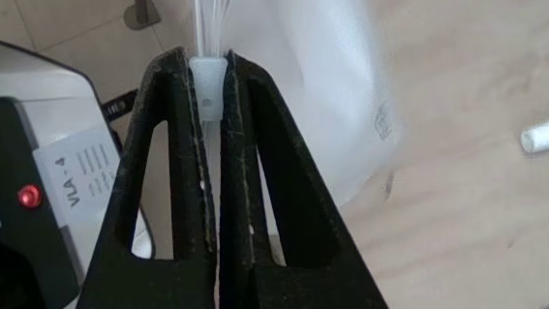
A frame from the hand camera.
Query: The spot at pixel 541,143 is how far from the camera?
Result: 27.6 centimeters
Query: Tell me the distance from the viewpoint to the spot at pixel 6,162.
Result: 74.1 centimeters
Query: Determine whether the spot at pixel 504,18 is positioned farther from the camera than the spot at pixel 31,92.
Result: No
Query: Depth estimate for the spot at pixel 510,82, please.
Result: 28.8 centimeters
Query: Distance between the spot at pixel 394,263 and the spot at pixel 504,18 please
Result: 11.9 centimeters
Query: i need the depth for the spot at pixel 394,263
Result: 26.8 centimeters
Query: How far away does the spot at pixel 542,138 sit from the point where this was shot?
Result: 27.6 centimeters
